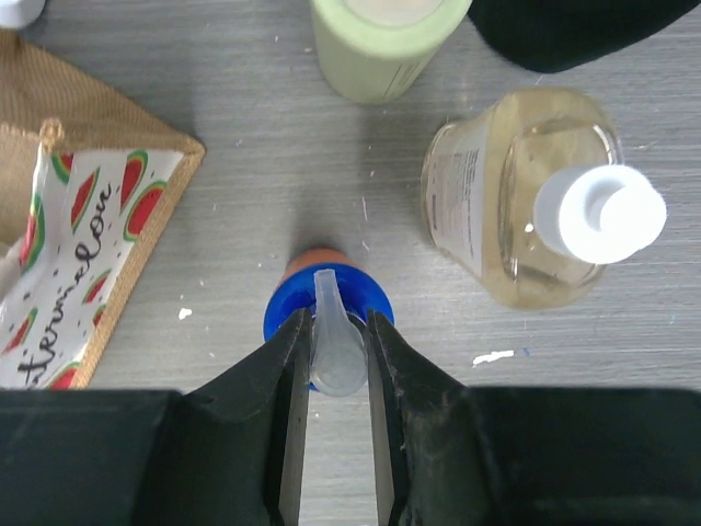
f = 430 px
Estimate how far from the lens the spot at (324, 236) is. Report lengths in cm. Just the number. 30.7
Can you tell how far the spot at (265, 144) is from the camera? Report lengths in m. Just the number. 0.293
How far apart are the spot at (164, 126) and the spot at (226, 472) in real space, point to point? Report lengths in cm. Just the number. 27.3
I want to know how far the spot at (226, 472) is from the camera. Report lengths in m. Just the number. 0.055
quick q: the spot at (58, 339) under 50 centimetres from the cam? yep
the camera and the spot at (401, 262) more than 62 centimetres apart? nope
